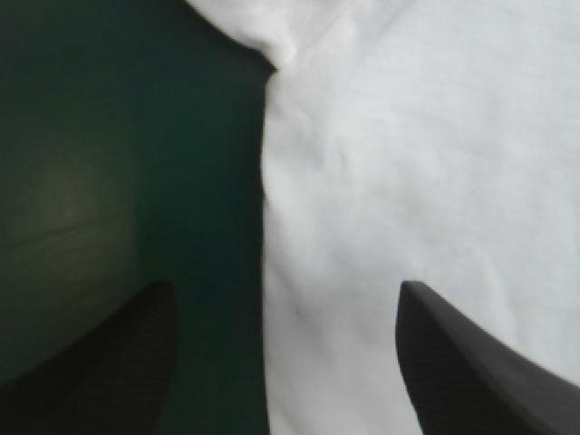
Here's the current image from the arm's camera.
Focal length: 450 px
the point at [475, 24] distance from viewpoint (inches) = 5.3
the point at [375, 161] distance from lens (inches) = 5.5
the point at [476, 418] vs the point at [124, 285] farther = point at [124, 285]
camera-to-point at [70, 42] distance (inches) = 5.1
